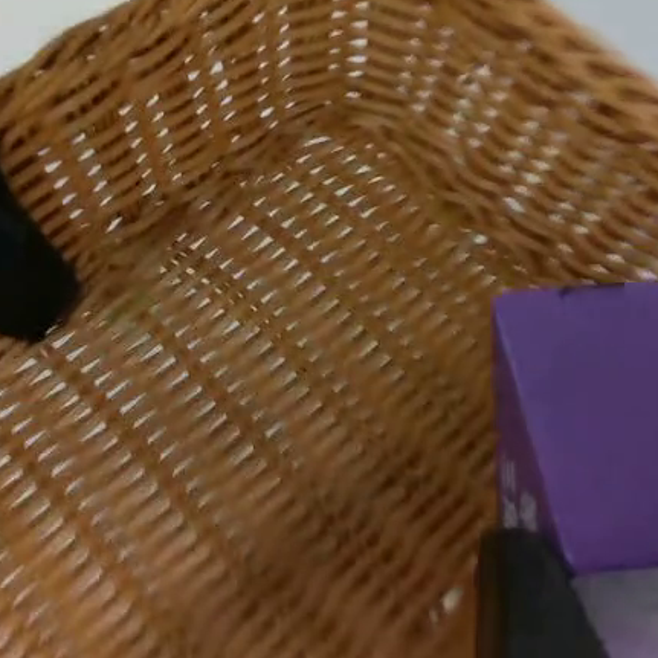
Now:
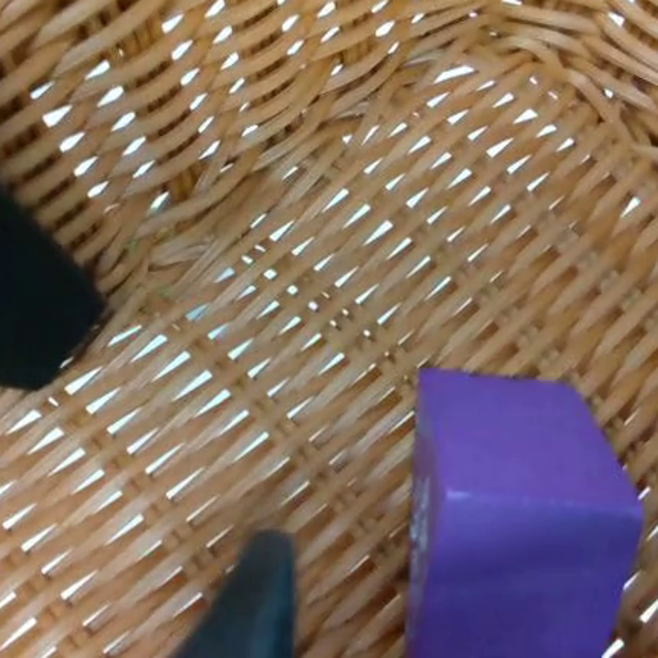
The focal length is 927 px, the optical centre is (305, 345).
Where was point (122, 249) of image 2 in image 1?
[92, 253]
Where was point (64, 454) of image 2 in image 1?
[52, 385]
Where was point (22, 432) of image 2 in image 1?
[24, 372]
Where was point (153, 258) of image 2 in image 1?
[112, 260]
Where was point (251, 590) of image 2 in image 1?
on the gripper
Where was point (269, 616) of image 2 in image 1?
on the gripper
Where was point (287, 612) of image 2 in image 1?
on the gripper
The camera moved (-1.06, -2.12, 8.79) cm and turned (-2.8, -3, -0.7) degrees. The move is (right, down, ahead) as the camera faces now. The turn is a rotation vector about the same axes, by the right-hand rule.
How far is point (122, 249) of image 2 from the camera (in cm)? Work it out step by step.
Match in image 1: (92, 253)
Lens distortion: small
With the camera's turn undone = (92, 253) rotated by (2.8, 3, 0.7) degrees = (143, 206)
Shift in y = 206 - 249 = -43 px
Pixels from centre = 206 - 345 = -139 px
Depth = (focal length * move down - pixels from centre * move ahead) / shift = (927 * (-2.12) - (-139) * 8.79) / (-43) = (-1965.24 - (-1221.81)) / (-43) = -743.43 / (-43) = 17.3 cm
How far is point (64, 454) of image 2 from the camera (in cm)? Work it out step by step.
Match in image 1: (52, 385)
Lens distortion: small
With the camera's turn undone = (52, 385) rotated by (2.8, 3, 0.7) degrees = (103, 337)
Shift in y = 337 - 454 = -117 px
Pixels from centre = 337 - 345 = -8 px
Depth = (focal length * move down - pixels from centre * move ahead) / shift = (927 * (-2.12) - (-8) * 8.79) / (-117) = (-1965.24 - (-70.32)) / (-117) = -1894.92 / (-117) = 16.2 cm
